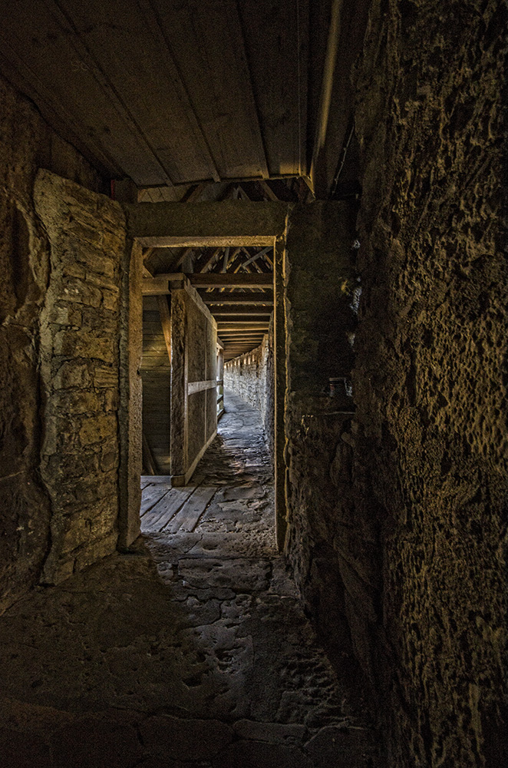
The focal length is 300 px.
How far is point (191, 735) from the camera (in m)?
1.214
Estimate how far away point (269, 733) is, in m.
1.226
